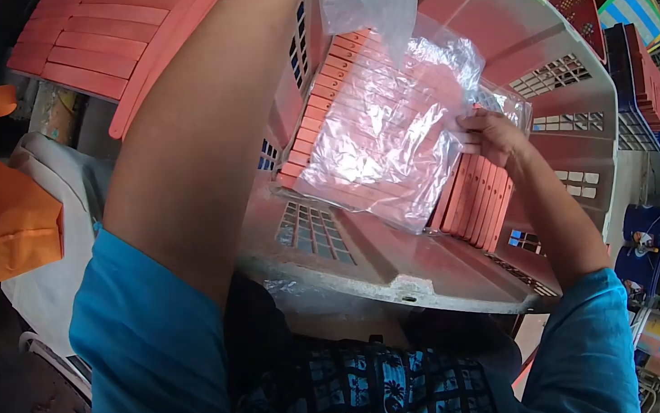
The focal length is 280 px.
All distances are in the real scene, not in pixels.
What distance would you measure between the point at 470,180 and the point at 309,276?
341mm

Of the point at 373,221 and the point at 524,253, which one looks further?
the point at 524,253

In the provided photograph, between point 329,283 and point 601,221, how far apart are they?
402mm

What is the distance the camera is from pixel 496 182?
1.381 ft

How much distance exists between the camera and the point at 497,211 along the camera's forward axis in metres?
0.424

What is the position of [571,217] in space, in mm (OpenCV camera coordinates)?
(271, 11, 226)

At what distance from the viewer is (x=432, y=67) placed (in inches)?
14.67

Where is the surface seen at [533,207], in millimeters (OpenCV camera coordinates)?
(252, -1, 279)

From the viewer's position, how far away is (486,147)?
35.5 cm

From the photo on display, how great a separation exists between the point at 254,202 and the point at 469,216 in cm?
33.2

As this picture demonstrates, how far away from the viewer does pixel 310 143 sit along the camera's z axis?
0.356m

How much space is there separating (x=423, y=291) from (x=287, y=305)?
0.377m

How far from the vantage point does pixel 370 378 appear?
203mm

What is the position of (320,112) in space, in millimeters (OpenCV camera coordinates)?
(-14, -126, 357)

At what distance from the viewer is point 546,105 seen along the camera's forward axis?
0.391 m

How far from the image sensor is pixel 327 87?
36.1cm

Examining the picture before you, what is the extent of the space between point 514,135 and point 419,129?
5.33 inches

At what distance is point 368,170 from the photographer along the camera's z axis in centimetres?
37.7

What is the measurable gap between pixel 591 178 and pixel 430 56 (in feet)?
1.079
